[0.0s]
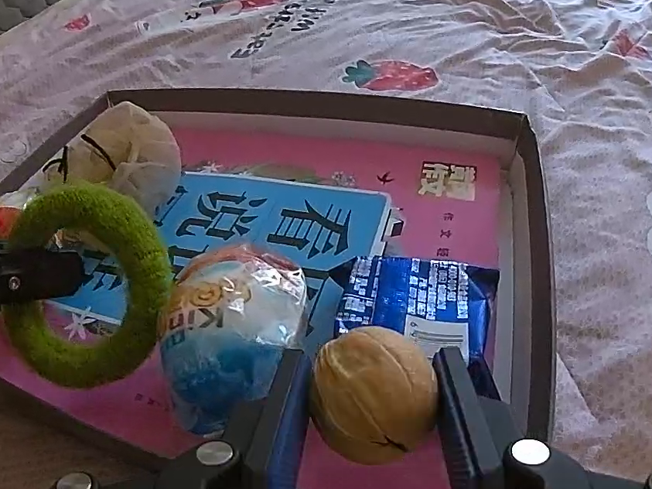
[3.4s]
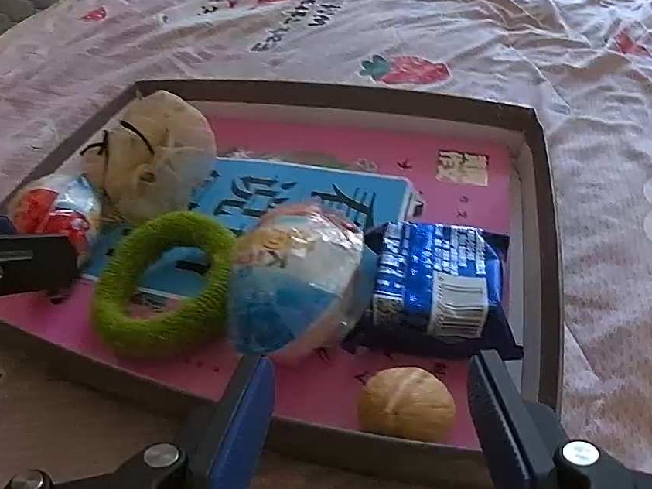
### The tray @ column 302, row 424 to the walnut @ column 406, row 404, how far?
Roughly 0.033 m.

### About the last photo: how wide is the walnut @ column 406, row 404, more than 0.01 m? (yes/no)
Yes.

